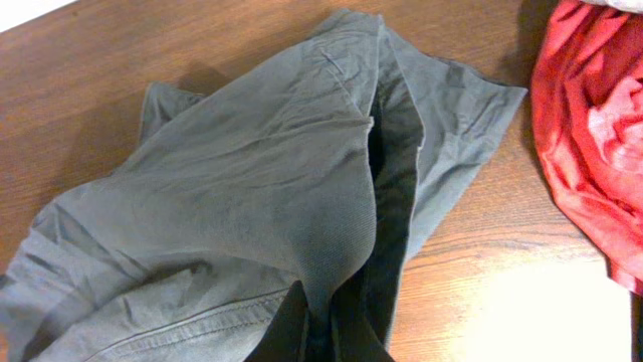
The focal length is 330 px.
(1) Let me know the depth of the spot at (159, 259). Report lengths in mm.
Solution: Estimated at 317 millimetres.
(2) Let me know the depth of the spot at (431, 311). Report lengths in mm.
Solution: Estimated at 325 millimetres.
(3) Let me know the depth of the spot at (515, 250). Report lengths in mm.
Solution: Estimated at 311 millimetres.
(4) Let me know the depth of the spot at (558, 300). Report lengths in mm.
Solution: Estimated at 303 millimetres.
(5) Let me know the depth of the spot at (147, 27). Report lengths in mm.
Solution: Estimated at 404 millimetres.
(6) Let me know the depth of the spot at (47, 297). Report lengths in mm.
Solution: Estimated at 348 millimetres.
